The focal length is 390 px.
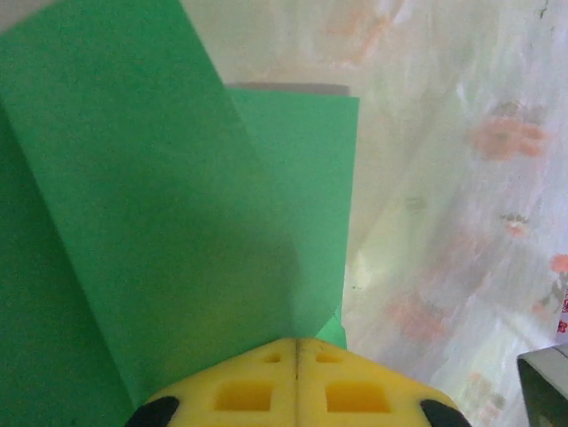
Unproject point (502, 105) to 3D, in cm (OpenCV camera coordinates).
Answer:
(10.1, -5.0, 17.4)

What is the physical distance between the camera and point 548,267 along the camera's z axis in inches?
14.00

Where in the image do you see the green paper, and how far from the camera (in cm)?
(127, 224), 5.9 cm

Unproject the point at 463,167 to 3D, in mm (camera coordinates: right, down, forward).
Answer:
(73, -19, 155)

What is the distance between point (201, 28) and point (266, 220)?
1.46 inches

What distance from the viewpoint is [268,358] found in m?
0.080

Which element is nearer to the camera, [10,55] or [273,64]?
[10,55]

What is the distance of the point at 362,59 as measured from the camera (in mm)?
94

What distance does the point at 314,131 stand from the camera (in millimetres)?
86

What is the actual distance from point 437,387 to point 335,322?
0.114 m

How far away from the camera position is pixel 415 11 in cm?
10.7

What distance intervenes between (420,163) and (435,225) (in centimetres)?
3.1

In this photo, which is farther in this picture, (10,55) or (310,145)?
(310,145)

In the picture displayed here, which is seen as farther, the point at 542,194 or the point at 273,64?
the point at 542,194

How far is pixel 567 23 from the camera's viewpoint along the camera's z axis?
0.228 metres

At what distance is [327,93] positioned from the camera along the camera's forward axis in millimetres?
88

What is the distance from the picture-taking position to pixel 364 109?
99mm

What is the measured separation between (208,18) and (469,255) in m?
0.164
